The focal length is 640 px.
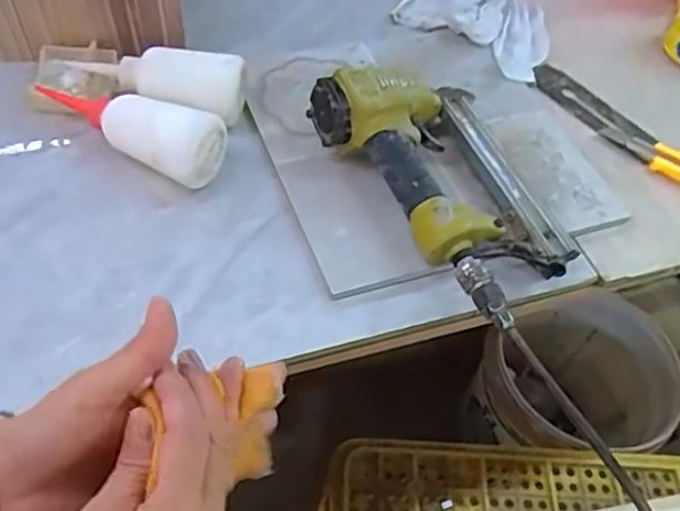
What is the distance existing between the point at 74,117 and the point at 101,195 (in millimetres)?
97

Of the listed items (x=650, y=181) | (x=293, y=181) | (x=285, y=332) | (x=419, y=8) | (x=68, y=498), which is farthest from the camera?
(x=419, y=8)

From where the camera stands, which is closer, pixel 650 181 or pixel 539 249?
pixel 539 249

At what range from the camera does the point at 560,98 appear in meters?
0.702

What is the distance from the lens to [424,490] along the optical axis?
809mm

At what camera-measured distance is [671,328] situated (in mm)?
1448

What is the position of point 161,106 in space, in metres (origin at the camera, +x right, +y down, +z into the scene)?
(-0.155, -0.129, 0.552)

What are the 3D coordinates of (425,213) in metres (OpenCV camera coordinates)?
(0.068, -0.034, 0.512)

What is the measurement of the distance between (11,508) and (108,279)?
0.741 feet

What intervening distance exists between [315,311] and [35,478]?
0.819 ft

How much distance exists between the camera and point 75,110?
0.587 meters

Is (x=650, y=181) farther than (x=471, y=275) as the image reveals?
Yes

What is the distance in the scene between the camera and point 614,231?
590mm

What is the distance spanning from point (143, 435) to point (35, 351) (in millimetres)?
204

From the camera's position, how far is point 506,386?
998mm

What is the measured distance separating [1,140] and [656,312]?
137.7cm

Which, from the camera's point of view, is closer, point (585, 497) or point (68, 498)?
point (68, 498)

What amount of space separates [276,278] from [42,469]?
25.0cm

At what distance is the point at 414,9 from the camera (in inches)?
30.50

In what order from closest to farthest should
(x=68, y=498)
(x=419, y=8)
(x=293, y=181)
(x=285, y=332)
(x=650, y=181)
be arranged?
(x=68, y=498), (x=285, y=332), (x=293, y=181), (x=650, y=181), (x=419, y=8)

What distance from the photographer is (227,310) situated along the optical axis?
1.630 feet

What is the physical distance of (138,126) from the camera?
0.560 metres

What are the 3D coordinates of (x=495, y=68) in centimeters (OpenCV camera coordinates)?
(17.0, -20.3, 70.3)
